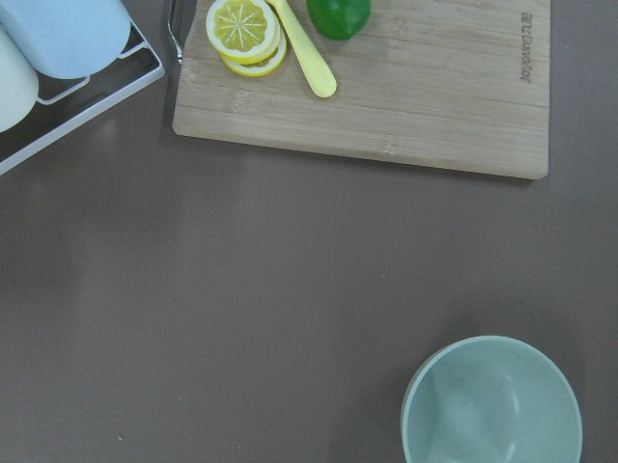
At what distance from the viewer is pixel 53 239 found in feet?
1.204

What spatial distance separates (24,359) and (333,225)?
10.63 inches

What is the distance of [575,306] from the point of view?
40.0 cm

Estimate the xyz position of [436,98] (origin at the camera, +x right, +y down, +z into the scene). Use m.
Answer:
(0.113, -0.120, 0.398)

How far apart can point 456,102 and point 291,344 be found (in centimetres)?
25.6

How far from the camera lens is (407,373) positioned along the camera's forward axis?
37.9 centimetres

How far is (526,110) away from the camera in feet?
1.330

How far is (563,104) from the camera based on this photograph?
16.78 inches

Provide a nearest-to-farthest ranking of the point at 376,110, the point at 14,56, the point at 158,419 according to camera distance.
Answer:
the point at 14,56, the point at 158,419, the point at 376,110

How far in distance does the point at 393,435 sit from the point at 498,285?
6.19 inches

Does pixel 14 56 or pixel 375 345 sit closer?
pixel 14 56

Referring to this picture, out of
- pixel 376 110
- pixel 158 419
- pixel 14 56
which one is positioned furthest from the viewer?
pixel 376 110

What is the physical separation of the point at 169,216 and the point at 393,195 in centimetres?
19.4

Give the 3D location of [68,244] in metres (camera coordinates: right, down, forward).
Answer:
(-0.198, 0.008, 0.367)

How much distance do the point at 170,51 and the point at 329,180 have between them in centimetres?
18.2

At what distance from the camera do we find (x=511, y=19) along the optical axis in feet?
1.369

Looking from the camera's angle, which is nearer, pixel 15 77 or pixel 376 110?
pixel 15 77

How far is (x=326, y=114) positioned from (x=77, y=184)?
21.8 centimetres

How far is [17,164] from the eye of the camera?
14.64 inches

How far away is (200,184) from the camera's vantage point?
0.384 meters

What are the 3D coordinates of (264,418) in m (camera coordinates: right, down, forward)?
(-0.037, 0.149, 0.362)

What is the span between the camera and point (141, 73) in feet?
1.271

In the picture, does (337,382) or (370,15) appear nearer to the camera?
(337,382)
